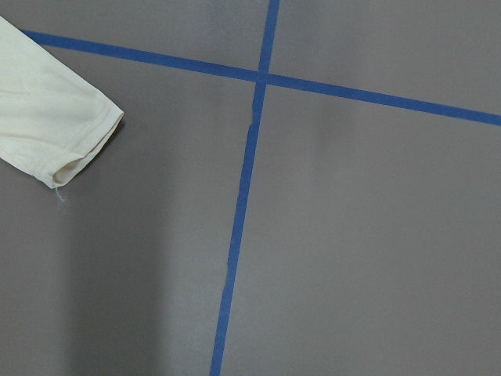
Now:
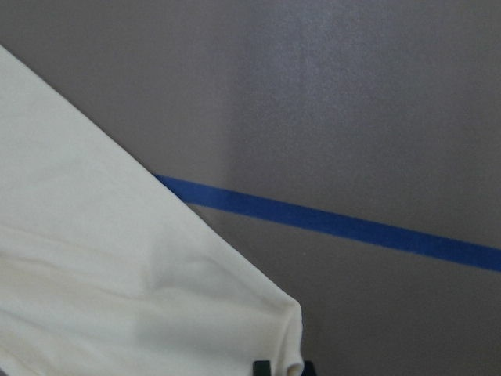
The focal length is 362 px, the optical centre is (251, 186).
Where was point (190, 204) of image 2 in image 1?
[43, 46]
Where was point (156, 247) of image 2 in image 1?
[27, 69]
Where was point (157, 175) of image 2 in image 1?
[23, 30]
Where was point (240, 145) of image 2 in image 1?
[67, 11]
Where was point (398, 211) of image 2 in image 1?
[154, 44]
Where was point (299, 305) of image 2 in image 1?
[105, 94]
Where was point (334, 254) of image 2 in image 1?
[122, 68]
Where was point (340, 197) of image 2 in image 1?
[124, 38]
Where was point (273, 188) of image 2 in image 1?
[88, 35]
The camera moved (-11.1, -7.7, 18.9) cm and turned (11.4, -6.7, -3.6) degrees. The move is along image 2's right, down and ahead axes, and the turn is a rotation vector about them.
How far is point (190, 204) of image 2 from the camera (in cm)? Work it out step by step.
In image 1: (43, 46)
Lens distortion: small
With the camera's turn undone = (43, 46) rotated by (-11.4, 6.7, 3.6) degrees = (111, 119)
Shift in y = 119 - 204 = -85 px
Pixels from centre = 119 - 186 = -67 px
Depth = (focal length * move down - pixels from centre * move ahead) / shift = (362 * (-7.7) - (-67) * 18.9) / (-85) = (-2787.4 - (-1266.3)) / (-85) = -1521.1 / (-85) = 17.9 cm
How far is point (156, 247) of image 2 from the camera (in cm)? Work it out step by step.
In image 1: (27, 69)
Lens distortion: small
With the camera's turn undone = (27, 69) rotated by (-11.4, 6.7, 3.6) degrees = (95, 138)
Shift in y = 138 - 247 = -109 px
Pixels from centre = 138 - 186 = -48 px
Depth = (focal length * move down - pixels from centre * move ahead) / shift = (362 * (-7.7) - (-48) * 18.9) / (-109) = (-2787.4 - (-907.2)) / (-109) = -1880.2 / (-109) = 17.2 cm
